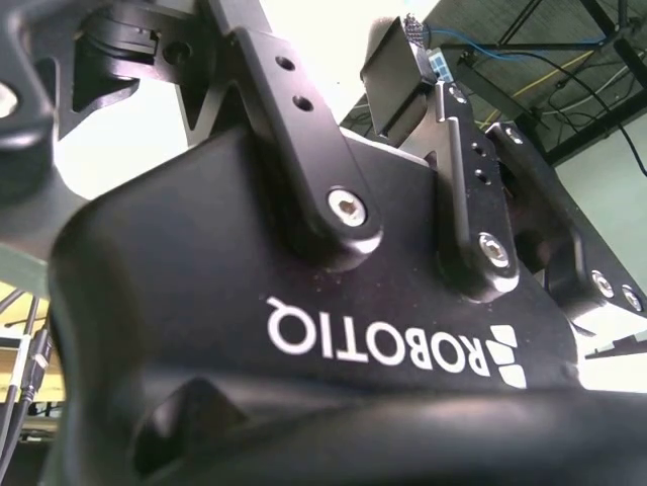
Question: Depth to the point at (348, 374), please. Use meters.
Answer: 0.067 m

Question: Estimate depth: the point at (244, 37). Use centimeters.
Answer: 9.3 cm

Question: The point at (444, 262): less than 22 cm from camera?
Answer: yep

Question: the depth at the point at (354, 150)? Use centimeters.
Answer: 9.8 cm

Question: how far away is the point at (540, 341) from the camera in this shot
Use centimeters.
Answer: 9.3 cm

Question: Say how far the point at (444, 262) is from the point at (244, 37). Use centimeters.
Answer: 7.0 cm

